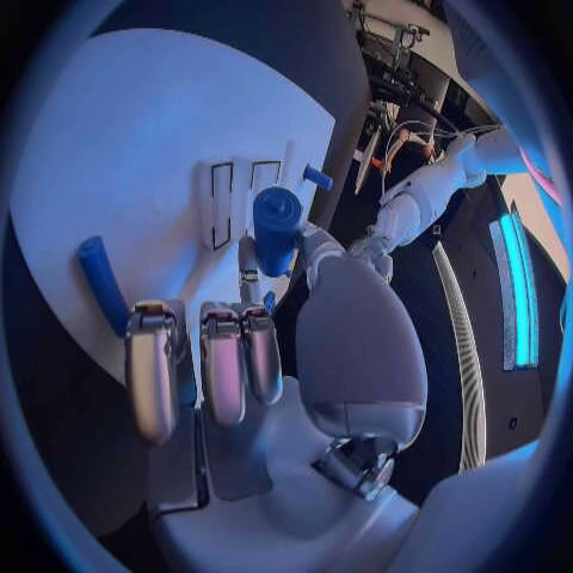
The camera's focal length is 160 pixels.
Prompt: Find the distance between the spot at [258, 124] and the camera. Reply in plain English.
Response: In this image, the depth of the spot at [258, 124] is roughly 10.9 cm.

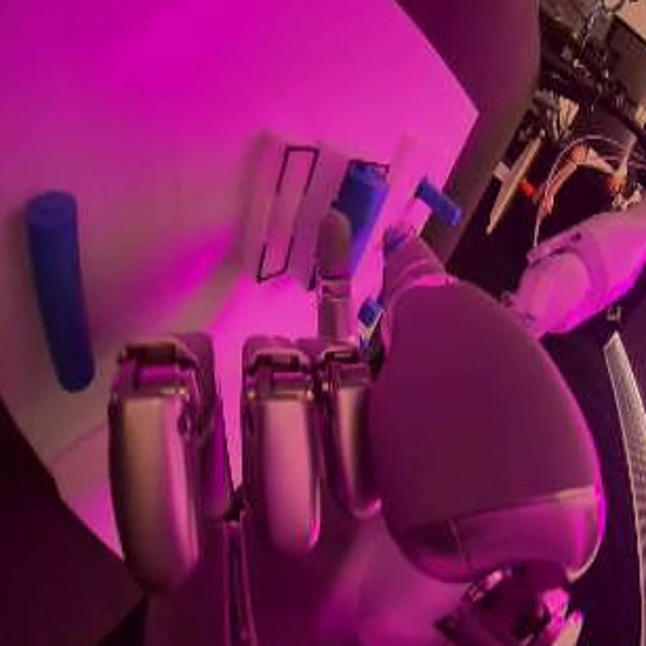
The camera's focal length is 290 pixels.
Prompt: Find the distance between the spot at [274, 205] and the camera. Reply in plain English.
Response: In this image, the depth of the spot at [274, 205] is roughly 11.4 cm.

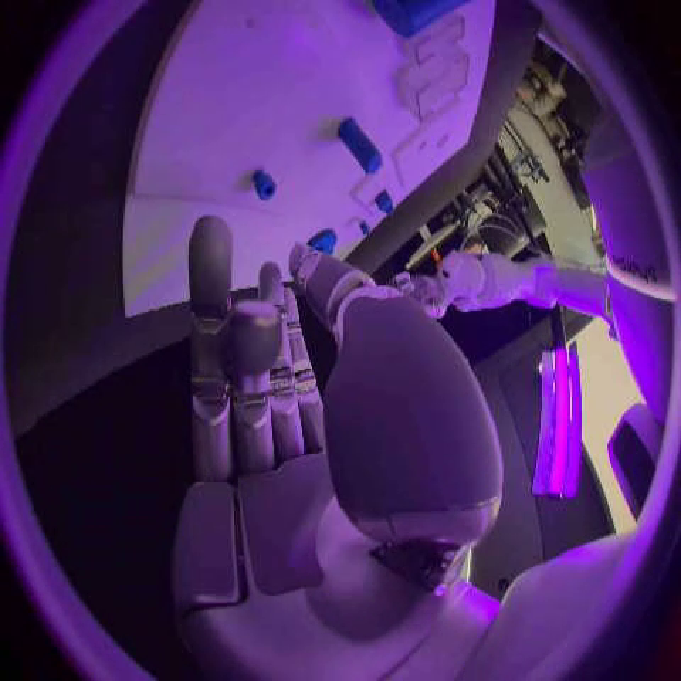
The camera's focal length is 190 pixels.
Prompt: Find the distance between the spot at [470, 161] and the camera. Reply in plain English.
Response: In this image, the depth of the spot at [470, 161] is roughly 33.0 cm.

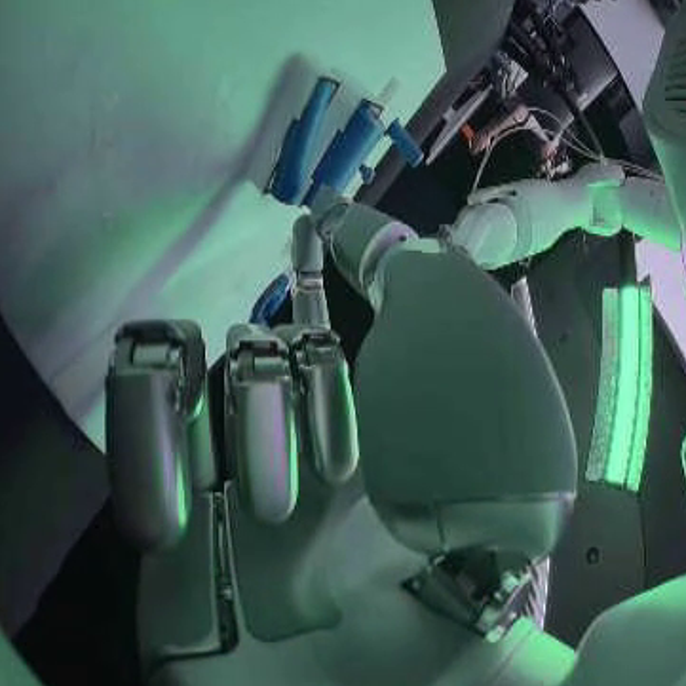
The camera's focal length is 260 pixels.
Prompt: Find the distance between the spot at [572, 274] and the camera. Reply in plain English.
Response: In this image, the depth of the spot at [572, 274] is roughly 190.4 cm.

